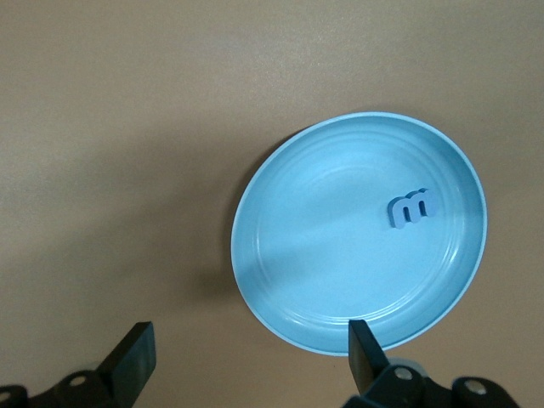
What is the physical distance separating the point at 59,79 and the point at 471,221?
0.320 m

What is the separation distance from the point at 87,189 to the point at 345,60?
21.1 cm

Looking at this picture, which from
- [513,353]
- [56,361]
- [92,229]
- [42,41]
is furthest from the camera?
[513,353]

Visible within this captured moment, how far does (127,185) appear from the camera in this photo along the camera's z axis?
9.67 inches

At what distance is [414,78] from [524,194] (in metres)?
0.139

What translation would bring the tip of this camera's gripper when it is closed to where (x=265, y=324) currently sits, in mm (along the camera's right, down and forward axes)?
(4, 33, 93)

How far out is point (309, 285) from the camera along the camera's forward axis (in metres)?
0.275

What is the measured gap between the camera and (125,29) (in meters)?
0.218

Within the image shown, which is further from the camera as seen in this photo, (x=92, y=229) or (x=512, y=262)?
(x=512, y=262)

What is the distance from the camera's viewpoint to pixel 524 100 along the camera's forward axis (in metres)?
0.252

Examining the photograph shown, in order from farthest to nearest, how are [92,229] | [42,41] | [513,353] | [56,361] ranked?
[513,353] → [56,361] → [92,229] → [42,41]

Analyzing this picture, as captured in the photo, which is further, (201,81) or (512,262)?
(512,262)

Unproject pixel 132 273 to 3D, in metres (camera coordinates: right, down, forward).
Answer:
(-0.114, 0.055, 0.265)

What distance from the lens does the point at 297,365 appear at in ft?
0.991

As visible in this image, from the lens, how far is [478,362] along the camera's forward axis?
0.318 metres

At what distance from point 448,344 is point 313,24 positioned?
304 millimetres

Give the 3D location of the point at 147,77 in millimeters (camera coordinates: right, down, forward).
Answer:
(-88, -89, 227)

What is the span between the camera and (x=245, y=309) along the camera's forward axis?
28.2 centimetres

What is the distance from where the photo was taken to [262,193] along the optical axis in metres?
0.244

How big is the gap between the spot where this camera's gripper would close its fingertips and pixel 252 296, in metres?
0.093

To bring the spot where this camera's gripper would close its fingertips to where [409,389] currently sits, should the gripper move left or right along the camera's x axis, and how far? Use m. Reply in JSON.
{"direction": "right", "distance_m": 0.051}

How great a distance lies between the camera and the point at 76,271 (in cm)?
26.0

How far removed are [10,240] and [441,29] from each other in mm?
358

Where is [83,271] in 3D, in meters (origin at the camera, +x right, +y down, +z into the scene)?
(-0.152, 0.053, 0.261)

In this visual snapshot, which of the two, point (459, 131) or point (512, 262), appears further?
point (512, 262)

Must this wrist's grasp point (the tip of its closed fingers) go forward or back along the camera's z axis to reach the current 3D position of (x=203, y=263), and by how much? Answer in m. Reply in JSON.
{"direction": "forward", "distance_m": 0.104}

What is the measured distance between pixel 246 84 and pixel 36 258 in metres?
0.211
